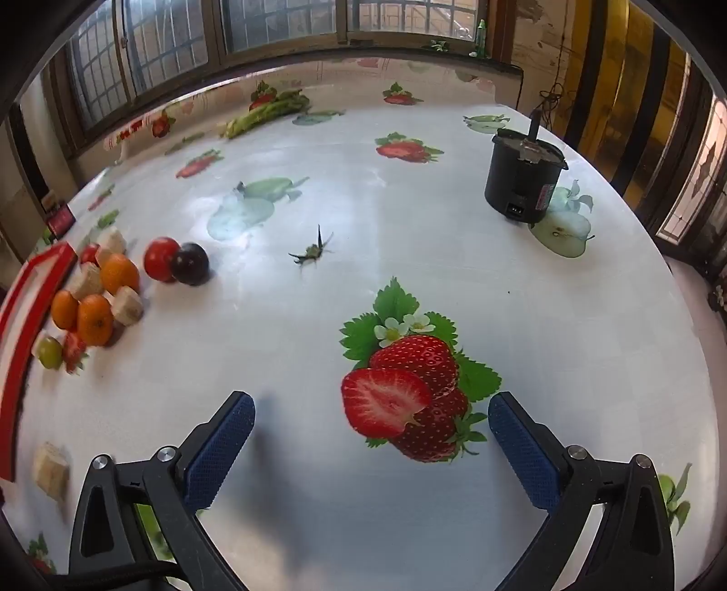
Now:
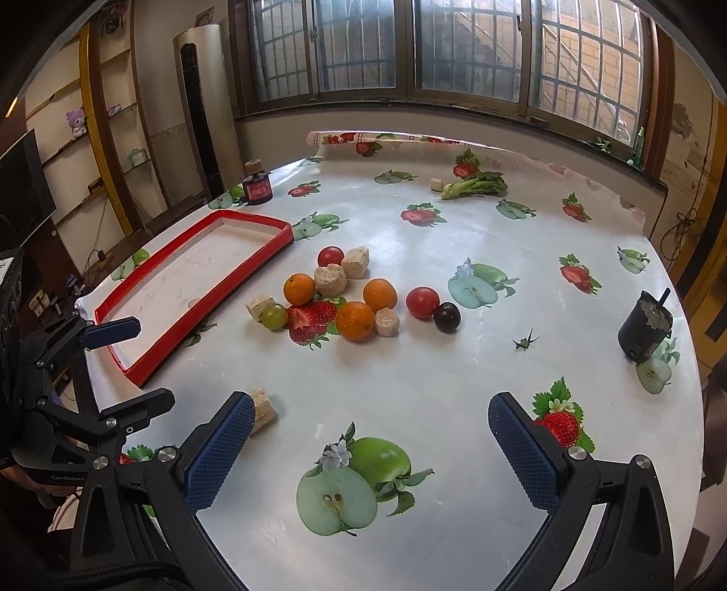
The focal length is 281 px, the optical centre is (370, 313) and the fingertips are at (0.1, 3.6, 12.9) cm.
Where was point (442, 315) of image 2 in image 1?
[179, 264]
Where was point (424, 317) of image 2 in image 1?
[167, 277]
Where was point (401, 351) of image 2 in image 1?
[146, 335]
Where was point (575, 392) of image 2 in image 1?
[426, 294]
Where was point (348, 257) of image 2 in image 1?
[101, 249]
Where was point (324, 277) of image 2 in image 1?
[77, 283]
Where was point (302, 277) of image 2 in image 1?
[61, 294]
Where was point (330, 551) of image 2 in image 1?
out of view
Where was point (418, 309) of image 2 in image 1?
[155, 271]
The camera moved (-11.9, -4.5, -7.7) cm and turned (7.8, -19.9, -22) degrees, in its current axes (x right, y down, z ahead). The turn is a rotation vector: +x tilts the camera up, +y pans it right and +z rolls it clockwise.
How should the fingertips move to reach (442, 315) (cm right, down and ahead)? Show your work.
Match in image 1: (179, 264)
Lens distortion: too large to triangulate
Depth ≈ 26.1 cm
Right of the camera ≈ 6.9 cm
Down from the camera ≈ 0.2 cm
Offset = (right, down, depth) − fingertips = (6.9, 0.2, 26.1) − (0.1, 3.6, 12.9) = (6.8, -3.4, 13.2) cm
Would the fingertips close on that exact spot? no
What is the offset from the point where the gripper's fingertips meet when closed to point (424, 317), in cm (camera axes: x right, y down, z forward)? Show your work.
Match in image 1: (167, 277)
Lens distortion: too large to triangulate
Depth ≈ 27.3 cm
Right of the camera = (x − centre x) × depth / focal length = (424 − 370) × 27.3 / 281 = 5.2 cm
Down from the camera = (y − centre y) × depth / focal length = (317 − 313) × 27.3 / 281 = 0.4 cm
Offset = (right, down, depth) − fingertips = (5.2, 0.4, 27.3) − (0.1, 3.6, 12.9) = (5.1, -3.2, 14.4) cm
Would the fingertips close on that exact spot? no
